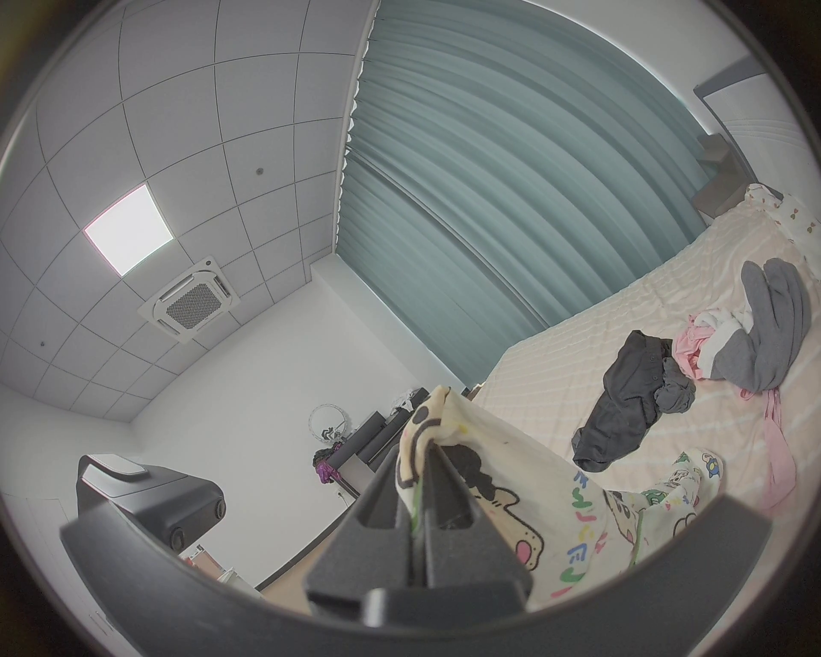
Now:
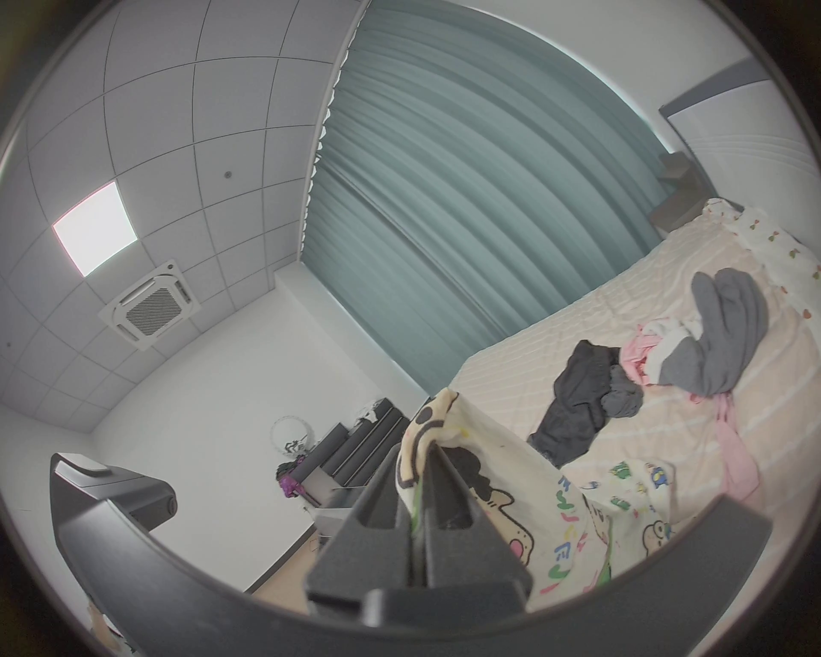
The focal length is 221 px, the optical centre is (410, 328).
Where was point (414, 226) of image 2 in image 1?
[451, 213]
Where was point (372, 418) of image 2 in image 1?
[409, 408]
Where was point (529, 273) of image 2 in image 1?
[572, 260]
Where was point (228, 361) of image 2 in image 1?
[268, 352]
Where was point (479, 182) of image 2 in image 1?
[516, 165]
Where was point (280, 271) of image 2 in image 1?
[316, 264]
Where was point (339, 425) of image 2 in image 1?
[376, 414]
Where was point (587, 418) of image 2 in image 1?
[638, 413]
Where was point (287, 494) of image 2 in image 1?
[323, 480]
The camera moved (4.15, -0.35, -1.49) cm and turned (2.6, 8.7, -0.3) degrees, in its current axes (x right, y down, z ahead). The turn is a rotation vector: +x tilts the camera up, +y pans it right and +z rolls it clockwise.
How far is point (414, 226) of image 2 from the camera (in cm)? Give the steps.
In image 1: (451, 213)
Lens distortion: too large to triangulate
Estimated depth ≈ 172.9 cm
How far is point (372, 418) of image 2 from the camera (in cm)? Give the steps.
In image 1: (409, 408)
Lens distortion: small
Without the rotation = (409, 408) rotated by (-2.6, -8.7, 0.3) degrees = (374, 421)
Parallax in y = 421 − 418 = 3 px, too small to triangulate
Estimated depth ≈ 267.4 cm
